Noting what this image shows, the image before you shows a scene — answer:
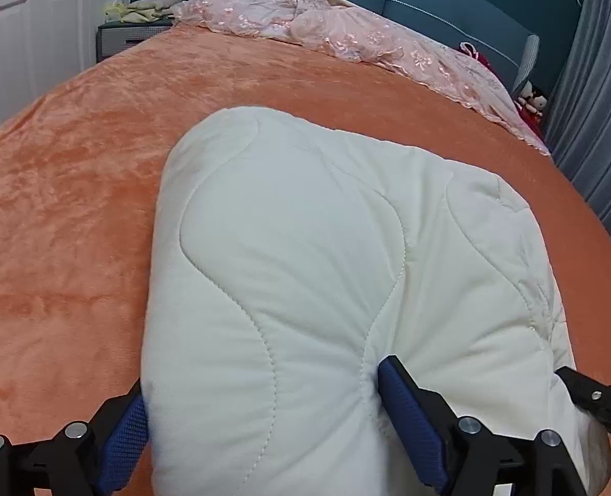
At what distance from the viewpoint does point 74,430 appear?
0.06 meters

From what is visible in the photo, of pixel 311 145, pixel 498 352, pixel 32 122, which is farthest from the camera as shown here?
pixel 32 122

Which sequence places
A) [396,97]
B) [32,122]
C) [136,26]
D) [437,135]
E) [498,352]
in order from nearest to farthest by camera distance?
1. [498,352]
2. [32,122]
3. [437,135]
4. [396,97]
5. [136,26]

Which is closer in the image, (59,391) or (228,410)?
(228,410)

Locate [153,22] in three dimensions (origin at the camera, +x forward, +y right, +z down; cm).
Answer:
(113.4, -68.6, -112.9)

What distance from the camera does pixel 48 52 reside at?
0.82 m

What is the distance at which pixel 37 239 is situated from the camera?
197mm

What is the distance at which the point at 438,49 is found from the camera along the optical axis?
3.710ft

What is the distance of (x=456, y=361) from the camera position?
124 mm

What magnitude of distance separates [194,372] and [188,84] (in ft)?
1.79

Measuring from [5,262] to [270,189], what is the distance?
0.23m

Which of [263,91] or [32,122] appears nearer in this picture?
[32,122]

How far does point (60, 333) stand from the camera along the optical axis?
0.16 meters

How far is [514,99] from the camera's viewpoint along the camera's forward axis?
59.88 inches

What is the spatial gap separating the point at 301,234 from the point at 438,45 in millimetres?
1529

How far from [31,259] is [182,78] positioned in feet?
1.53

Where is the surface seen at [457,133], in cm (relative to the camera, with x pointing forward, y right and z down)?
(72.4, 40.0, -30.2)

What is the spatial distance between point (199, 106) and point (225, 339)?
42.5 cm

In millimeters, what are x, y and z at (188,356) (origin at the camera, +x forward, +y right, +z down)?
(100, -40, 37)

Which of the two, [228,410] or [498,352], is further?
[498,352]

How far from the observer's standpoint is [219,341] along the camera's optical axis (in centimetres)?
10.4

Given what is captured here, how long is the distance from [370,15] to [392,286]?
1.40 m

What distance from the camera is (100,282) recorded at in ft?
0.63
